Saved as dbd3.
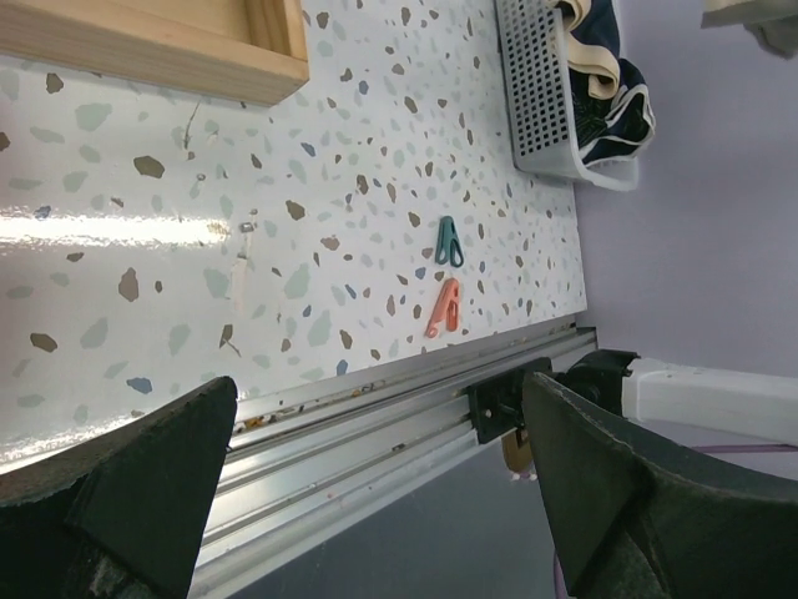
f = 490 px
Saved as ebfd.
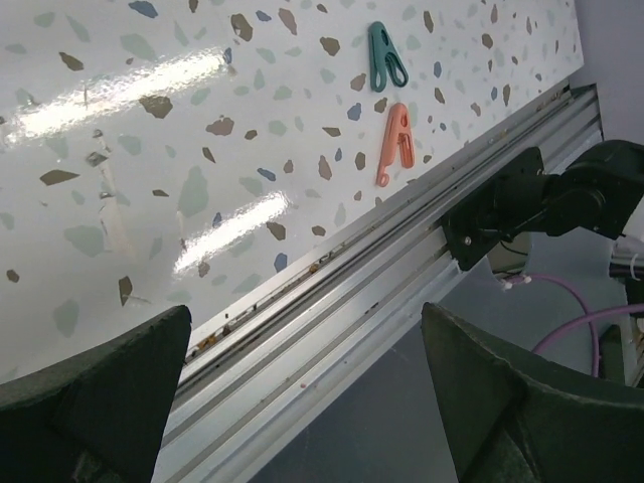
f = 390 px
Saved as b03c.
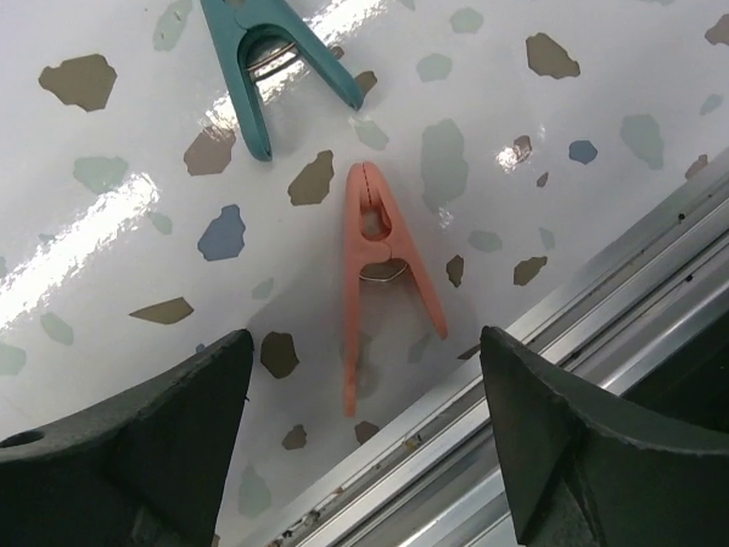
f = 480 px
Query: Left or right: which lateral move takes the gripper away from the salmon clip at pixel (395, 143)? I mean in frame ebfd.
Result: left
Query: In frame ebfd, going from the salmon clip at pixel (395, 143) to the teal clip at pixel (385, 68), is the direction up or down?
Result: up
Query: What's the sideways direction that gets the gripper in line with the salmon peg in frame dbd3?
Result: right
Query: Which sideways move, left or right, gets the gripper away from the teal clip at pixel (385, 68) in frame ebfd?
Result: left
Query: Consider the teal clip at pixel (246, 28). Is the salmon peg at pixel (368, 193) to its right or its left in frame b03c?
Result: right
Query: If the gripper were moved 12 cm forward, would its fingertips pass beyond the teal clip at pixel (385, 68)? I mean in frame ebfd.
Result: No
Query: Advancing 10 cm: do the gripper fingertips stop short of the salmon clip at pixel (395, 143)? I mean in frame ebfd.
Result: Yes
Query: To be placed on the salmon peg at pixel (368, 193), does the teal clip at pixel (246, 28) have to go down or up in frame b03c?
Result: down
